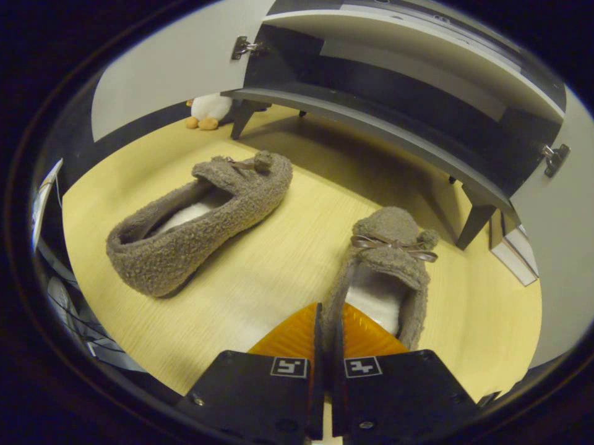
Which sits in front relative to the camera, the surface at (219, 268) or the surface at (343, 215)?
In the comparison between the surface at (219, 268) and the surface at (343, 215), the closer to the camera is the surface at (219, 268).
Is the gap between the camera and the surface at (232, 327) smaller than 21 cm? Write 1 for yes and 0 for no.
1
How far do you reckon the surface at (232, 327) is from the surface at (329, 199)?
Going straight from the surface at (232, 327) to the surface at (329, 199) covers 21.3 cm.
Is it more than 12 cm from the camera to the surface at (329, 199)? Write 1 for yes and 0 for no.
1
